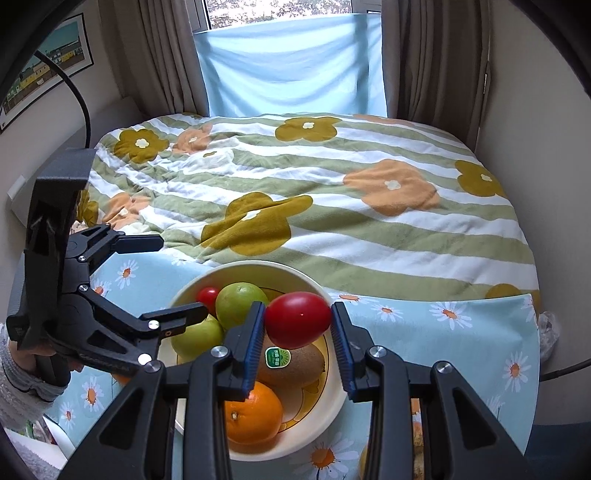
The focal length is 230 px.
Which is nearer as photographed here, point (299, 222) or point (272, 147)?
point (299, 222)

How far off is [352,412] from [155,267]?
1.048 feet

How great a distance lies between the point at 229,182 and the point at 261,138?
0.274m

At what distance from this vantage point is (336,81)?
39.58 inches

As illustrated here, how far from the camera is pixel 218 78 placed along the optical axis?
1056 millimetres

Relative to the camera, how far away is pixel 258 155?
766 mm

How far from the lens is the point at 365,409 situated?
0.548 feet

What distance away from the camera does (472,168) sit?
622 millimetres

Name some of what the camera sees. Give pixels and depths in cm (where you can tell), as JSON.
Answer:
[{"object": "orange", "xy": [253, 414], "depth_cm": 13.4}, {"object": "larger red tomato", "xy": [297, 319], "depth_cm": 10.0}, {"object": "striped flowered quilt", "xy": [332, 192], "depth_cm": 59.8}, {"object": "black cable", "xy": [72, 86]}]

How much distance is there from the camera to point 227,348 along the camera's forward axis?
0.245ft

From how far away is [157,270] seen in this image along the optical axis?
11.50 inches

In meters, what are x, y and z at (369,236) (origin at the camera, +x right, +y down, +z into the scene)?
(0.171, -0.037, 0.507)

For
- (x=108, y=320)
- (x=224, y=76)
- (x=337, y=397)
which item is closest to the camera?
(x=108, y=320)

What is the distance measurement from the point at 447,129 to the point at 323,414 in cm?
135.0

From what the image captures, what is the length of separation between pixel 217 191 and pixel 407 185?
1.931 feet

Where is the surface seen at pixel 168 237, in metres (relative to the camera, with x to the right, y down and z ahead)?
(-0.374, -0.044, 0.594)

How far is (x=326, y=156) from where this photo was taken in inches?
28.21

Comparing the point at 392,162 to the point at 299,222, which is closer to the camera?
the point at 299,222
